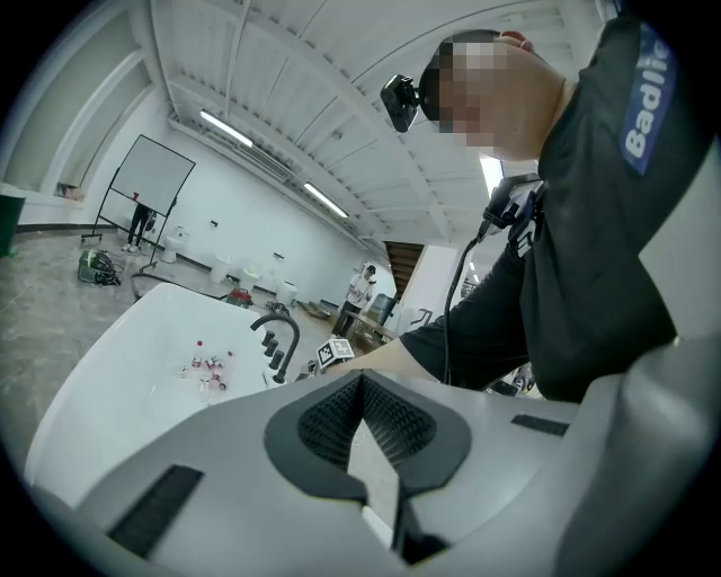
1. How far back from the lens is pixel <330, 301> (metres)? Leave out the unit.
5.77
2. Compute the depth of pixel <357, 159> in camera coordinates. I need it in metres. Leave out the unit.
2.34
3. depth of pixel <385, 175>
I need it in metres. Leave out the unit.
2.45
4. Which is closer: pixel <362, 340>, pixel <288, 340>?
pixel <288, 340>
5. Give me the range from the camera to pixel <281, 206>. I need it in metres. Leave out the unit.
3.98
